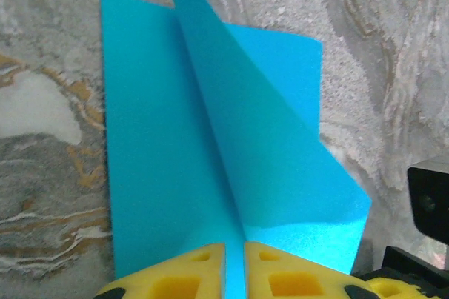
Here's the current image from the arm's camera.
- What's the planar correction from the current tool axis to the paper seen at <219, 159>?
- 0.5 centimetres to the left and 2.3 centimetres up
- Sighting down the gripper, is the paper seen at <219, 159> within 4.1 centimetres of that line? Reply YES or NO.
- YES
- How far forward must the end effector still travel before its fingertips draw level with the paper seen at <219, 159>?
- About 2.5 centimetres
